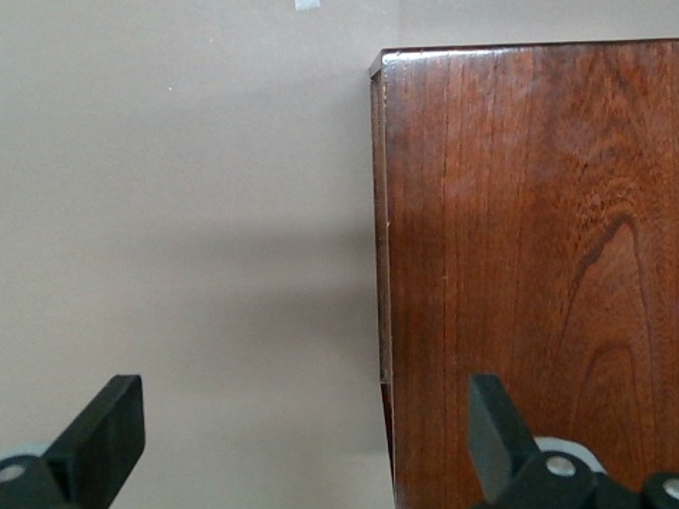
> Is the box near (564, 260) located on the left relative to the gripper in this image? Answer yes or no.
No
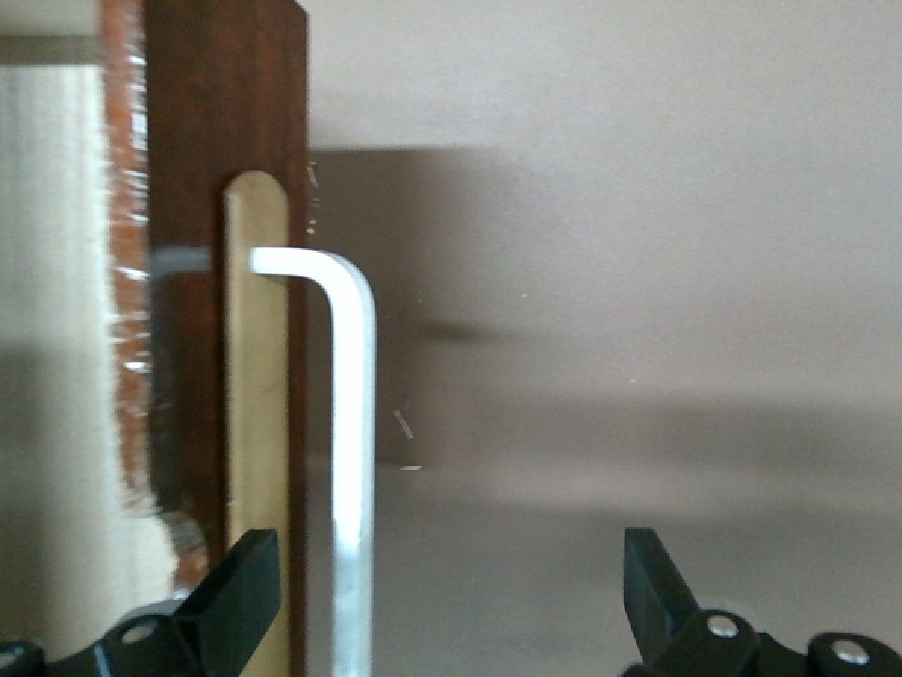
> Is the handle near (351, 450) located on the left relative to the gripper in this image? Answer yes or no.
Yes
